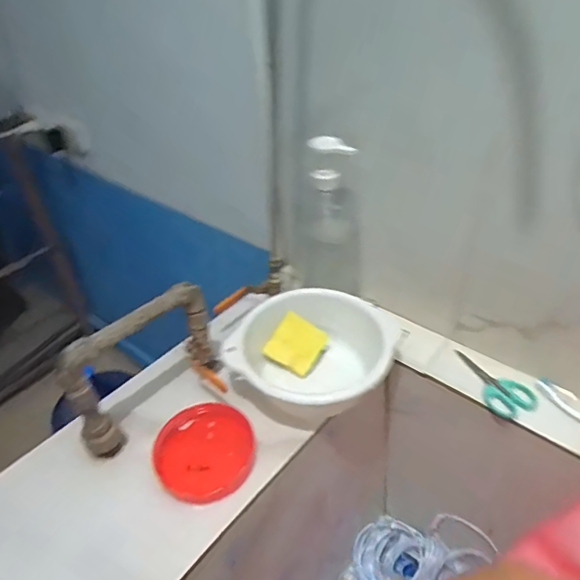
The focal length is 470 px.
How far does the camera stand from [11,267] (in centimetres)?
154.3

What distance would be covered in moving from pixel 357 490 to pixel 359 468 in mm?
60

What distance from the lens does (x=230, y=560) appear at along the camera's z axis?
55.1cm

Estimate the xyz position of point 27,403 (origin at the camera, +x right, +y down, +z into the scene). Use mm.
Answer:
(-946, 407, 1685)

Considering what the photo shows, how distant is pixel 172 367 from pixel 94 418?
0.14 metres

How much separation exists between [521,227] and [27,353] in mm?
1751

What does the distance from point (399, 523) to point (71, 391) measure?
626mm

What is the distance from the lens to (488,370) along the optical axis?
665 millimetres

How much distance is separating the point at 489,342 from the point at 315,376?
0.26 meters

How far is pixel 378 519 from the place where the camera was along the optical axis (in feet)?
2.81

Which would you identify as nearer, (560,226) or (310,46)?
(560,226)

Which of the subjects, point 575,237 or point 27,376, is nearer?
point 575,237

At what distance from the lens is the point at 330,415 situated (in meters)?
0.62

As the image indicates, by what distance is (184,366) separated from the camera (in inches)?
27.08

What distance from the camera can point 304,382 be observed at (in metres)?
0.67

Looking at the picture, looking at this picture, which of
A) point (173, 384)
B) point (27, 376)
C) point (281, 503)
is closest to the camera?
point (281, 503)

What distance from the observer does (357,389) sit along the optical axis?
0.56 m

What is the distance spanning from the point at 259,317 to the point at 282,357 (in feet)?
0.21

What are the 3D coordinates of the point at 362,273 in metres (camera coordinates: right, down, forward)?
(0.116, -0.027, 0.750)

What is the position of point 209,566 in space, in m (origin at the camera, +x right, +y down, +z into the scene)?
(-0.088, 0.304, 0.516)

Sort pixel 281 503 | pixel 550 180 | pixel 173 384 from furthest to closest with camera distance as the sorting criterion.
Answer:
pixel 173 384
pixel 281 503
pixel 550 180

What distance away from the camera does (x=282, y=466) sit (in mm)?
572

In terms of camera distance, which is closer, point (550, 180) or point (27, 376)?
point (550, 180)
